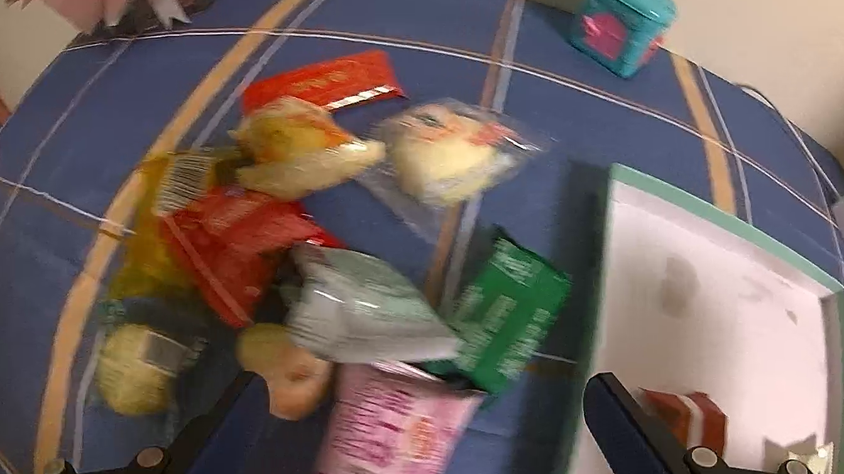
- the green pack near <507, 310>_width (inches): 1.7
- the red pack near <361, 77> depth (inches): 9.9
- the barcode near <186, 179> distance from lens (inches): 6.8
- est. distance the red pack near <361, 77> to the barcode near <186, 179> (inches): 5.7
